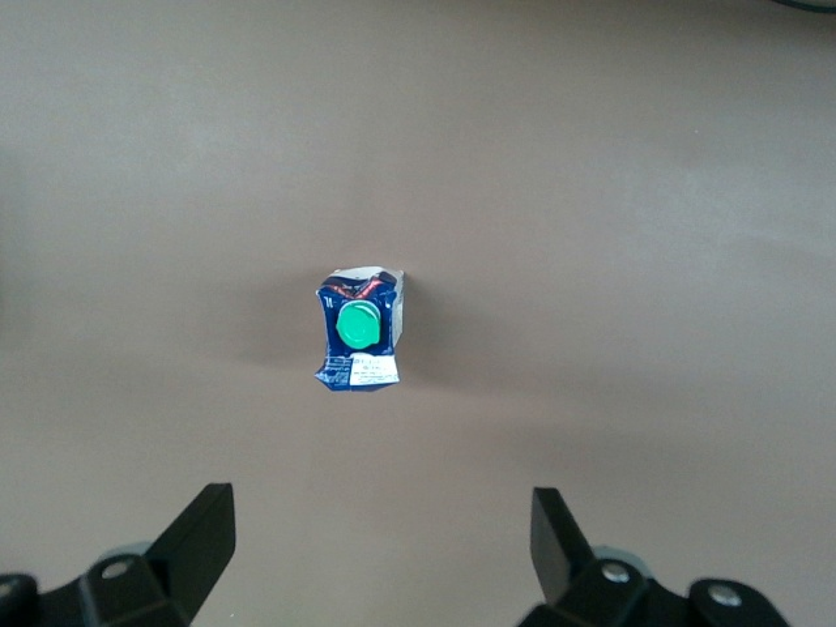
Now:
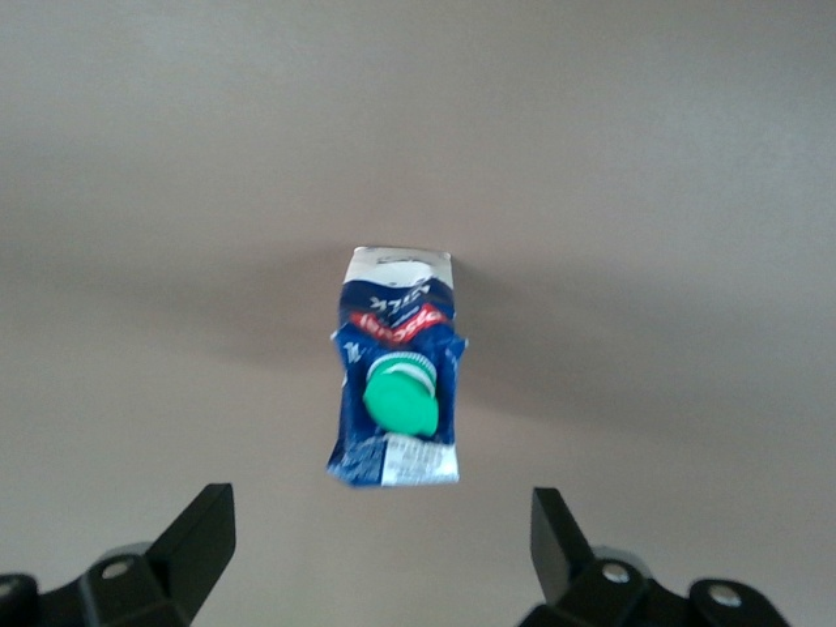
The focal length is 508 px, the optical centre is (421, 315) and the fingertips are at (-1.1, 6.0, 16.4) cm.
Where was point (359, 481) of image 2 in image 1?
[336, 385]
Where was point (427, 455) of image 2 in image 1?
[378, 365]
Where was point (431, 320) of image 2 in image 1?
[377, 284]
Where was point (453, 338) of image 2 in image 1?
[389, 291]
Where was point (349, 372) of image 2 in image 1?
[326, 313]
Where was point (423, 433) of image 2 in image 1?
[373, 343]
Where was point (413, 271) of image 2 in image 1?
[371, 270]
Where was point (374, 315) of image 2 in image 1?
[343, 288]
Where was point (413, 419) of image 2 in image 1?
[366, 335]
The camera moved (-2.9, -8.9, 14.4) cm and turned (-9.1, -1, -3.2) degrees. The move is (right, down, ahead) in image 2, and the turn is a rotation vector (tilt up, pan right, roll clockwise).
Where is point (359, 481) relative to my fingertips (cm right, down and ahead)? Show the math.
In image 1: (336, 385)
Lens distortion: small
With the camera's turn undone = (336, 385) rotated by (9.1, 1, 3.2) degrees = (344, 299)
Parallax in y = 299 - 481 = -182 px
Pixels from centre = 299 - 315 = -16 px
Depth = (focal length × move down - pixels from centre × move ahead) / parallax = (508 × (-8.9) - (-16) × 14.4) / (-182) = (-4521.2 - (-230.4)) / (-182) = -4290.8 / (-182) = 23.6 cm
Right of the camera = (x - centre x) × depth / focal length = (359 - 421) × 23.6 / 508 = -2.9 cm
Down from the camera = (y - centre y) × depth / focal length = (481 - 315) × 23.6 / 508 = 7.7 cm
Offset = (right, down, depth) - fingertips = (-2.9, 7.7, 23.6) - (-1.1, 6.0, 16.4) = (-1.8, 1.7, 7.2) cm
Would closing now pinch that exact spot? no
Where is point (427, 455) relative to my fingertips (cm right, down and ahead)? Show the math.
In image 1: (378, 365)
Lens distortion: small
With the camera's turn undone = (378, 365) rotated by (9.1, 1, 3.2) degrees = (387, 282)
Parallax in y = 282 - 455 = -173 px
Pixels from centre = 282 - 315 = -33 px
Depth = (focal length × move down - pixels from centre × move ahead) / parallax = (508 × (-8.9) - (-33) × 14.4) / (-173) = (-4521.2 - (-475.2)) / (-173) = -4046 / (-173) = 23.4 cm
Right of the camera = (x - centre x) × depth / focal length = (427 - 421) × 23.4 / 508 = 0.3 cm
Down from the camera = (y - centre y) × depth / focal length = (455 - 315) × 23.4 / 508 = 6.4 cm
Offset = (right, down, depth) - fingertips = (0.3, 6.4, 23.4) - (-1.1, 6.0, 16.4) = (1.4, 0.4, 7.0) cm
Would closing now pinch that exact spot? no
